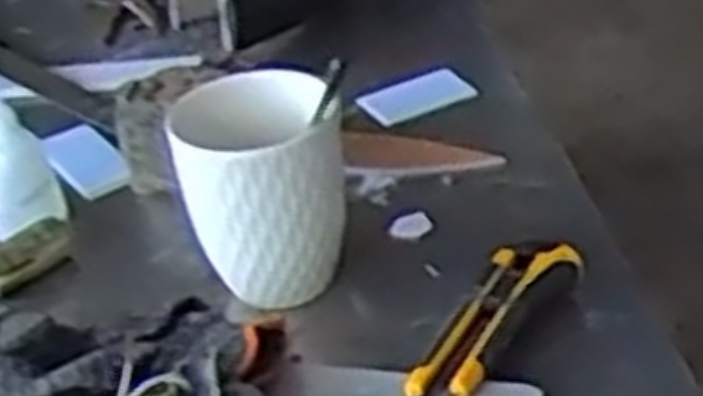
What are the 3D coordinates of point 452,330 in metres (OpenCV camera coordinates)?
(0.047, 0.062, 0.665)

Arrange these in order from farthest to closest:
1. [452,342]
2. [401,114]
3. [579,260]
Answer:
[401,114] > [579,260] > [452,342]

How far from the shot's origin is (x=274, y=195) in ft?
2.25

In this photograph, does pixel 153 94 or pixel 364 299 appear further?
pixel 153 94

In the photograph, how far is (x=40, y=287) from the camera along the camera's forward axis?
0.78 meters

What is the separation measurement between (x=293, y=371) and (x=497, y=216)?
0.18 m

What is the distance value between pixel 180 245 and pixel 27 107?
182 millimetres

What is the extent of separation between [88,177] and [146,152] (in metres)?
0.11

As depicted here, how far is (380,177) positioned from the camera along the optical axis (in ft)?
2.74

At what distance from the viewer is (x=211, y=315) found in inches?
28.10

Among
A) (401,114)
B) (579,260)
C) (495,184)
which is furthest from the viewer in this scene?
(401,114)

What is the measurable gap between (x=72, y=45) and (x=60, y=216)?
29.2 centimetres

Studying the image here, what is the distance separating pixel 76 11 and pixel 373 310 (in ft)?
1.47

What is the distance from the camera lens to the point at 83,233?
0.80 m

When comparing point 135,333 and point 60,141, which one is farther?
point 60,141

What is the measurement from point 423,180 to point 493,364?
0.645 ft

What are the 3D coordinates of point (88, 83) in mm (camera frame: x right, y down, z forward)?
(-172, -75, 961)

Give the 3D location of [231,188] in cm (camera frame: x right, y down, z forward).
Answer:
(-5.7, -0.5, 68.4)

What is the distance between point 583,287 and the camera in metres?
0.72

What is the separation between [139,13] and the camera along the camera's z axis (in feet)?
3.50

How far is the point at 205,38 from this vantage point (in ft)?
3.32

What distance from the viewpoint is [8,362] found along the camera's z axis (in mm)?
676

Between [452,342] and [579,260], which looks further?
[579,260]
